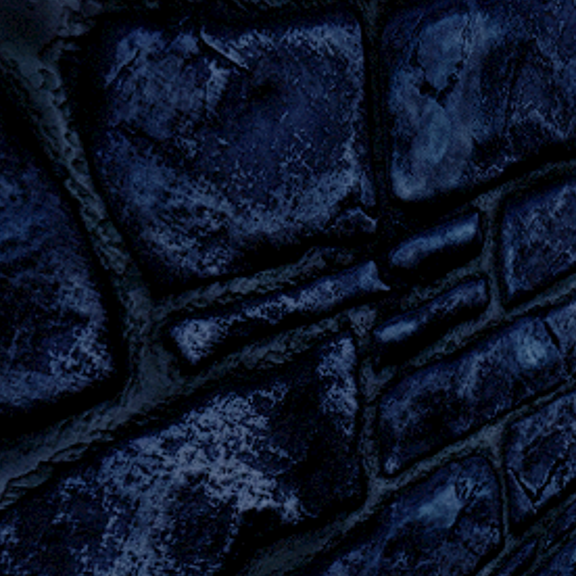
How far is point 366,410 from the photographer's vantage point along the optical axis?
2.05 metres

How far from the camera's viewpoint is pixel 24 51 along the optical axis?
1.43 m

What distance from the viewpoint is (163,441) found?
5.61ft

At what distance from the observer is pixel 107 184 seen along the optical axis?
1547 mm

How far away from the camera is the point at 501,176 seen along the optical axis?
2.19 meters

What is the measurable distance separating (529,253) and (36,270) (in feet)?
5.28

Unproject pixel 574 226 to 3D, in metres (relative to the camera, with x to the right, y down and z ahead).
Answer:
(1.12, -0.24, 2.46)

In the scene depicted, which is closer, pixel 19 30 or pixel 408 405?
pixel 19 30

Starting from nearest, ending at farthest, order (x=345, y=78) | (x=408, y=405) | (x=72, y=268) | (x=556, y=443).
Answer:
(x=72, y=268) → (x=345, y=78) → (x=408, y=405) → (x=556, y=443)

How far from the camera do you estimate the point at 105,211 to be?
1553 mm

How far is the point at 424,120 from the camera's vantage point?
1.97 metres

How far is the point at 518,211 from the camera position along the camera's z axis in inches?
89.3

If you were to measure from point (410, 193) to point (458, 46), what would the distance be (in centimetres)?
45

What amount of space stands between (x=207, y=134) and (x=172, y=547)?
1031 mm

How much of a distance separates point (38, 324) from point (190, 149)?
50cm

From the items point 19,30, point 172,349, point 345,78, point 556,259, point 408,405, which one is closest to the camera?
point 19,30

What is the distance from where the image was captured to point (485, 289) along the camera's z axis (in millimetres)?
2246

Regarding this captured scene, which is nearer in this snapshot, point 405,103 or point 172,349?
point 172,349

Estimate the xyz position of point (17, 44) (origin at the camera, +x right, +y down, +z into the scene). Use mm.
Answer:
(-472, -439, 1426)

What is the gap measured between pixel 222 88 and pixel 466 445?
1474 mm

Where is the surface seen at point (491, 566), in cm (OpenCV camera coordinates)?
(84, 116, 258)

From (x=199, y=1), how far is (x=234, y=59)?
133mm

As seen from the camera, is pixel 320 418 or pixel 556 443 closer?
pixel 320 418
